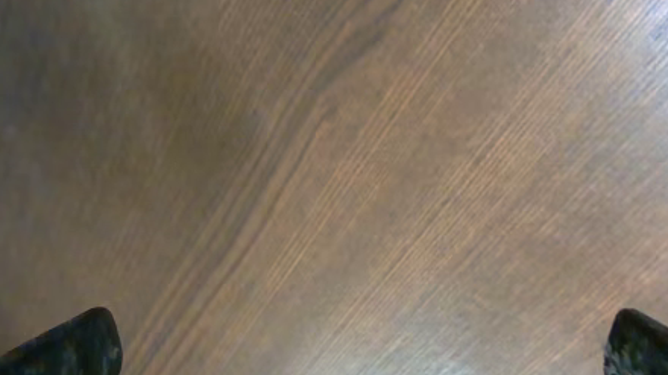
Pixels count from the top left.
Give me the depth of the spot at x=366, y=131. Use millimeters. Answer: approximately 245 millimeters
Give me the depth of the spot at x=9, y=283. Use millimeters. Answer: approximately 341 millimeters
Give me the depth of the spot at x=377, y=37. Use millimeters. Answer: approximately 226 millimeters
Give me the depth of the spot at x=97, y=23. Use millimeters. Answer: approximately 253 millimeters
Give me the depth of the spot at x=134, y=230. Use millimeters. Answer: approximately 301 millimeters
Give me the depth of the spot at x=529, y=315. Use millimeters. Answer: approximately 268 millimeters
